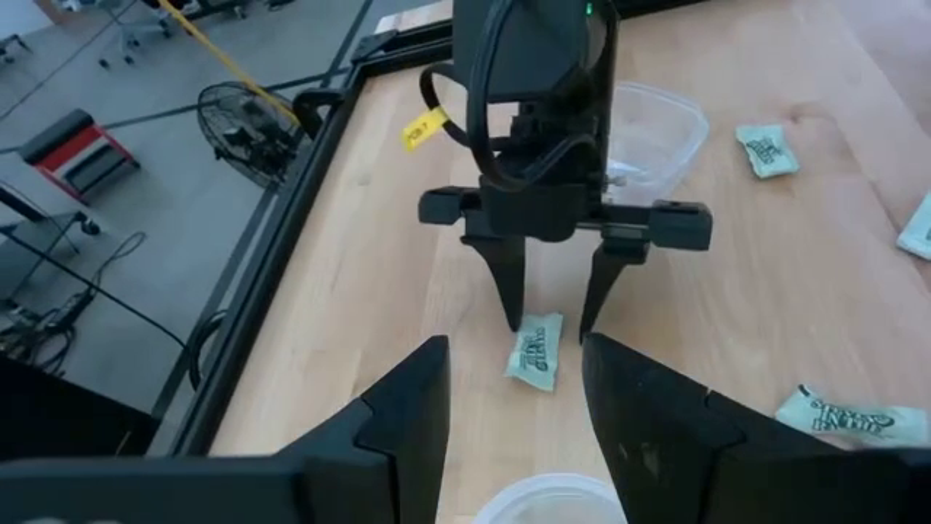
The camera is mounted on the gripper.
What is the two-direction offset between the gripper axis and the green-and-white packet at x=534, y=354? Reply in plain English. The gripper is lined up with the green-and-white packet at x=534, y=354 once it moves 1.3 in to the right and 4.4 in down.
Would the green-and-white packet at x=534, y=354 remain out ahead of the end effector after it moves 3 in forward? yes
